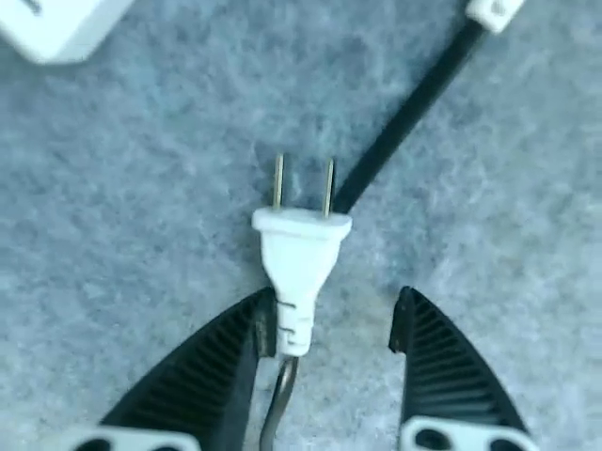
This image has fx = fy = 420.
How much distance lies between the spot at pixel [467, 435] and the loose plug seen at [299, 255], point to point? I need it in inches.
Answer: 2.1 inches.
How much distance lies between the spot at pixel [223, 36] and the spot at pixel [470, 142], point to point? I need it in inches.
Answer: 2.6 inches.
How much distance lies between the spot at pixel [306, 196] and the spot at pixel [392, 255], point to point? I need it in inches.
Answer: 1.2 inches.
